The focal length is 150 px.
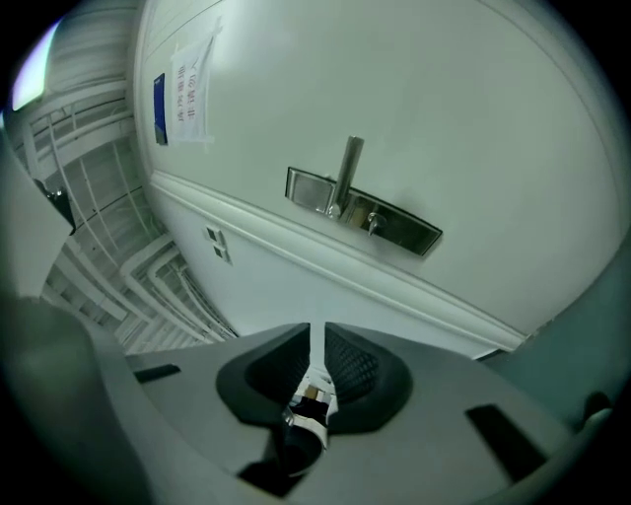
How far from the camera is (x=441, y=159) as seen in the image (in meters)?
0.171

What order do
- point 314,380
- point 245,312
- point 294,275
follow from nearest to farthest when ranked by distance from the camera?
point 294,275 < point 245,312 < point 314,380

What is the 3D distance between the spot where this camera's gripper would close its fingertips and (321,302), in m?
0.455

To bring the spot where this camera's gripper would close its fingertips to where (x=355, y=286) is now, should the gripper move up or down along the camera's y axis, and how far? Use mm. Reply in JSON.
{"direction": "down", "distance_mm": 41}

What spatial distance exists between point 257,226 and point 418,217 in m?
0.392

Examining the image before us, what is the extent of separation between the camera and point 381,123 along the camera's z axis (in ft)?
0.581

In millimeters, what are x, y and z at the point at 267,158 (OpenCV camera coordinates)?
(-107, -199, 279)

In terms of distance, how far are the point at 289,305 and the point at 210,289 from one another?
1.055 metres

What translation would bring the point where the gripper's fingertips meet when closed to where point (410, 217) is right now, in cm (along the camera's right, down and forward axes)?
(17.6, -11.5, 13.7)

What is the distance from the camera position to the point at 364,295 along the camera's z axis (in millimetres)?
428

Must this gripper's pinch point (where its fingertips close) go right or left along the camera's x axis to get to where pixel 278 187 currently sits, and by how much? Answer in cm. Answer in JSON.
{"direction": "left", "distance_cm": 8.2}

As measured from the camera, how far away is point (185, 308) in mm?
1250

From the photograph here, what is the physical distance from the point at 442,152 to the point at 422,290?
1.040ft

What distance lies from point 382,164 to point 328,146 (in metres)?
0.096

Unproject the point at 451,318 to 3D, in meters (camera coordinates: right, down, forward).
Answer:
(0.399, 0.200, 0.336)

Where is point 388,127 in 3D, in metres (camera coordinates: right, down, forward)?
(0.109, -0.190, 0.177)

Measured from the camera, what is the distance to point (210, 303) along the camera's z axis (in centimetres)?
171.1

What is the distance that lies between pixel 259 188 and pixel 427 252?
0.410m

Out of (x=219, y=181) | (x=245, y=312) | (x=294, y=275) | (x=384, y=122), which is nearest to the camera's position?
(x=384, y=122)

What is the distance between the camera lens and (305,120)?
0.211 m

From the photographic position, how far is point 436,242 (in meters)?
0.255

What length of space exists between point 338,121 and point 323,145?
4.8cm

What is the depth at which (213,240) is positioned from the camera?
1.913 feet

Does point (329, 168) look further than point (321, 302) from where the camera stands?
No

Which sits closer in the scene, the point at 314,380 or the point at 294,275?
the point at 294,275

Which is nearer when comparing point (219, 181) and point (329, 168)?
point (329, 168)

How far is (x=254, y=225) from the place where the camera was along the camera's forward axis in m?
0.405
